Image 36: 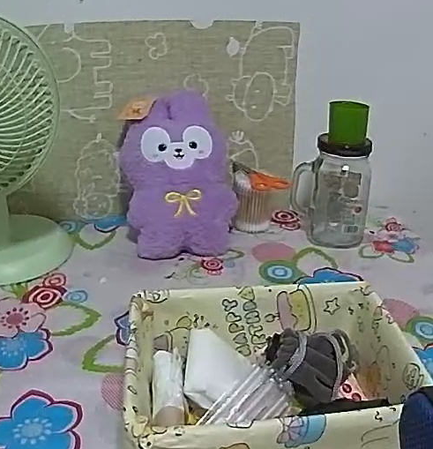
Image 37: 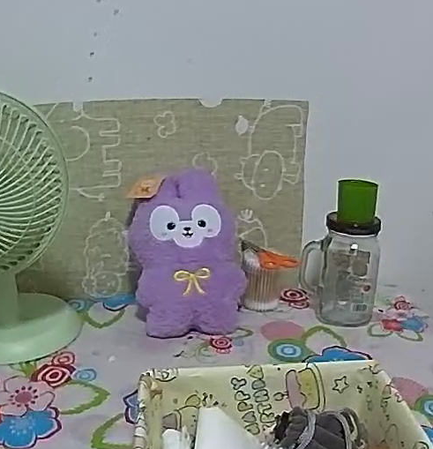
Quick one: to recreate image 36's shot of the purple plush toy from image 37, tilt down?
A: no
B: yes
B
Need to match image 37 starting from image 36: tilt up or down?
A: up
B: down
A
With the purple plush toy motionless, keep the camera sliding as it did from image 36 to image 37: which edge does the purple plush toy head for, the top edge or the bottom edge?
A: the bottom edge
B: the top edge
A
